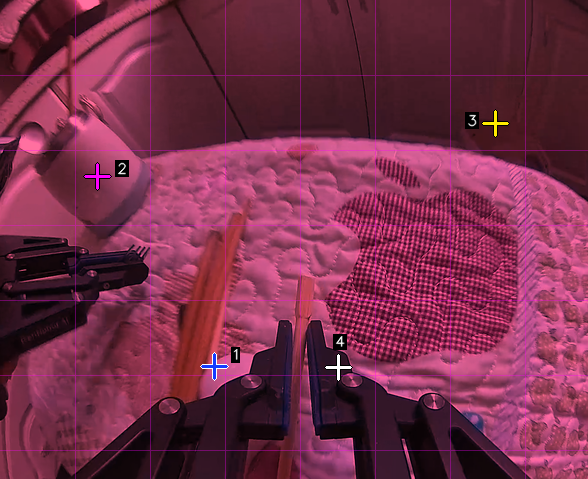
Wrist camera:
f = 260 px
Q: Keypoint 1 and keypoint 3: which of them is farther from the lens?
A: Keypoint 3.
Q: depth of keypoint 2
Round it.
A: About 20 centimetres.
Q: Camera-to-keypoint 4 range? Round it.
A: About 9 centimetres.
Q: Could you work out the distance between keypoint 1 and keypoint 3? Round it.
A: About 83 centimetres.
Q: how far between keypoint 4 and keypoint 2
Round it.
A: About 26 centimetres.
